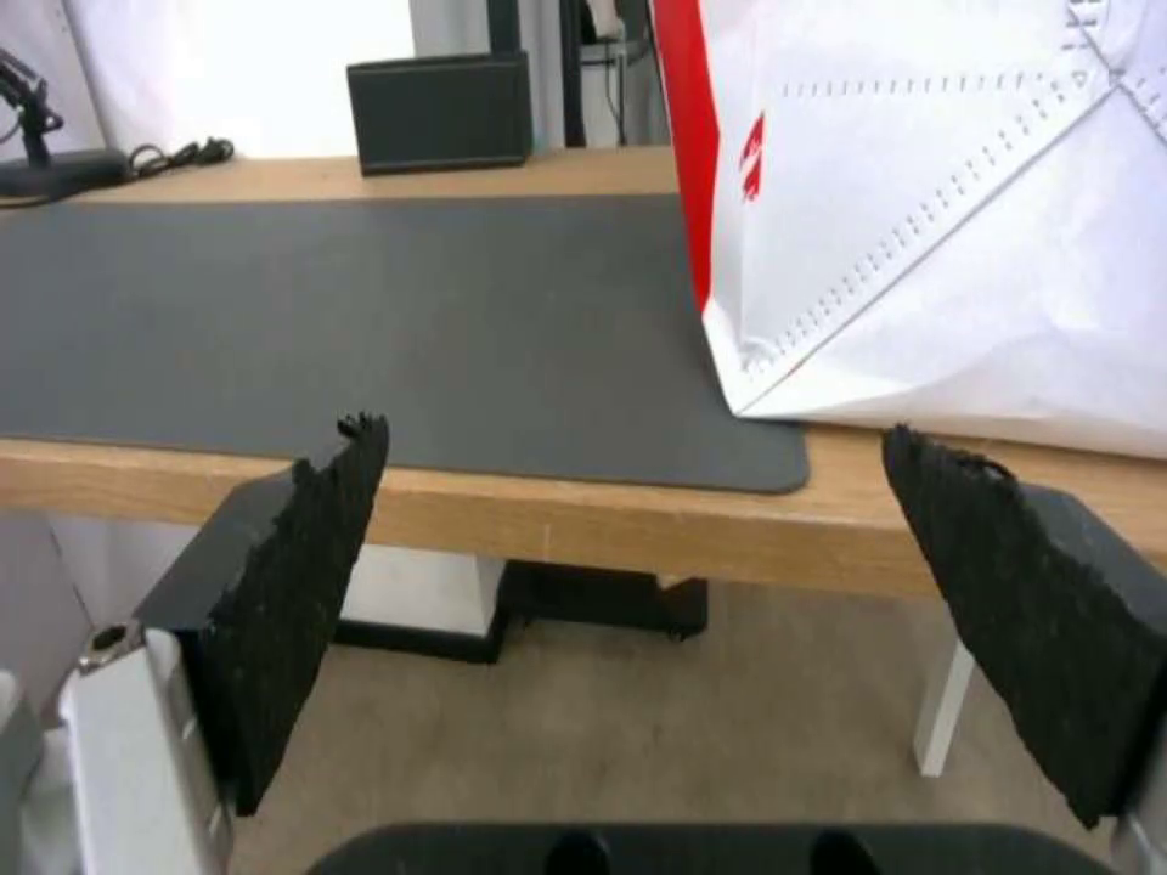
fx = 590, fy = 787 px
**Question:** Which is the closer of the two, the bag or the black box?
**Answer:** The bag.

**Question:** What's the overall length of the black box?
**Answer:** 21.1 cm.

